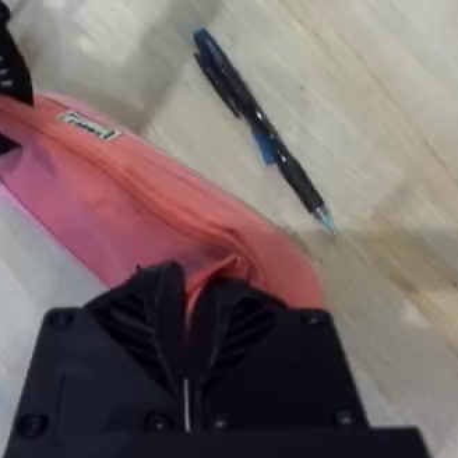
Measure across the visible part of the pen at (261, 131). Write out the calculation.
True span ≈ 14.4 cm
Endpoints: (194, 34), (331, 233)
Apparent span = sqrt((331 - 194)^2 + (233 - 34)^2) = 242 px
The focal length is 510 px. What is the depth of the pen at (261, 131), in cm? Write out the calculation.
Distance from the camera = focal length * true span / apparent span = 510 * 14.4 / 242 = 30.3 cm
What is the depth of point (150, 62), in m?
0.321
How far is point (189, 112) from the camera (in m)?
0.317
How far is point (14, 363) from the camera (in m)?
0.340
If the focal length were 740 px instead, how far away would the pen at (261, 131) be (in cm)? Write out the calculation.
Distance from the camera = focal length * true span / apparent span = 740 * 14.4 / 242 = 44.0 cm
